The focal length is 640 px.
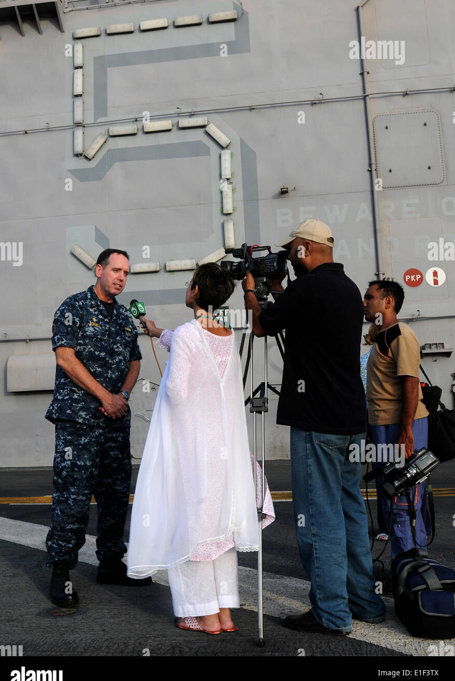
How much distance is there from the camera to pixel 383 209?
14555 mm

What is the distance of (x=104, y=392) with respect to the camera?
419 centimetres

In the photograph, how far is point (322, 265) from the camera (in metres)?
3.51

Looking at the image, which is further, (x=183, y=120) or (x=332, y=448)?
(x=183, y=120)

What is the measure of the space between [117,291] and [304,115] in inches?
463

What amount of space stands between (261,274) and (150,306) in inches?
449

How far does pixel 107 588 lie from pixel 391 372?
239 centimetres

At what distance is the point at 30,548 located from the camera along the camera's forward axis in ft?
17.7

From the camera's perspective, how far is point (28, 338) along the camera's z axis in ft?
49.1

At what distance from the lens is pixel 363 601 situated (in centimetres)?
346

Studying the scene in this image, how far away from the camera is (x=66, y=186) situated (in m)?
15.3

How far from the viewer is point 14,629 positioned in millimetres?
3376

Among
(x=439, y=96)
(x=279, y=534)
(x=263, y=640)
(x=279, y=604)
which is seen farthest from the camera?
(x=439, y=96)

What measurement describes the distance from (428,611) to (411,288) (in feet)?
39.0

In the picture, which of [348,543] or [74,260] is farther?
[74,260]

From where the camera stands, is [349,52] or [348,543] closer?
[348,543]

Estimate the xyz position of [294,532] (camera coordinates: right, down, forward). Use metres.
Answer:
(0.62, 1.79, 5.99)

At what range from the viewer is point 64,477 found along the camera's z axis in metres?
4.08

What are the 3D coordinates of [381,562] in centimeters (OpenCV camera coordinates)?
(106, 152, 440)

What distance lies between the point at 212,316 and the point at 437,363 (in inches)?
458

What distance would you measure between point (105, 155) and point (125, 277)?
461 inches

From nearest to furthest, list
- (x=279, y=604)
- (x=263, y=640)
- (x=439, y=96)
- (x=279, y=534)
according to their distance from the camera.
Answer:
(x=263, y=640) < (x=279, y=604) < (x=279, y=534) < (x=439, y=96)

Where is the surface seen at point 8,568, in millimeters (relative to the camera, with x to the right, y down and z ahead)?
(-1636, 1697, 4777)
